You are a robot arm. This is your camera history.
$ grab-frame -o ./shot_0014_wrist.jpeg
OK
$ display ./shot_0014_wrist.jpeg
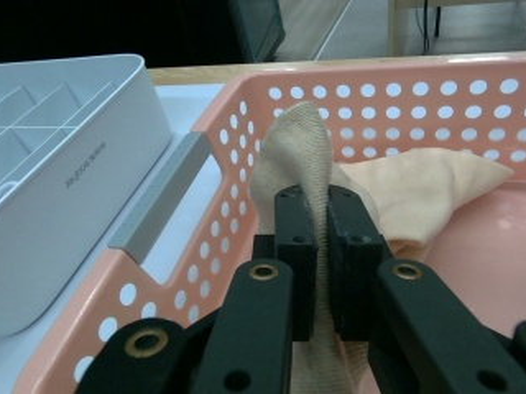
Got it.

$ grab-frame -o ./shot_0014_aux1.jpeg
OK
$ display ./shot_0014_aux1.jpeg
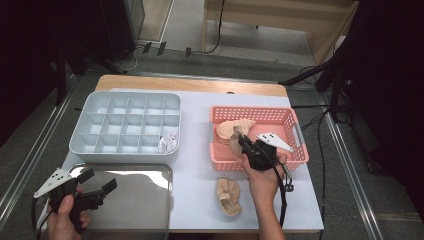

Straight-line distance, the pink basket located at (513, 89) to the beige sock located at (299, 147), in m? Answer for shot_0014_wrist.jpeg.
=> 0.154
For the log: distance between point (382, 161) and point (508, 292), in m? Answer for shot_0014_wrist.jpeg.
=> 0.096
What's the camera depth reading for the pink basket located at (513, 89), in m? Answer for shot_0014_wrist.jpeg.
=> 0.183
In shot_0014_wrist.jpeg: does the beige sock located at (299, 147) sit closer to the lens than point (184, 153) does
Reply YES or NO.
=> YES
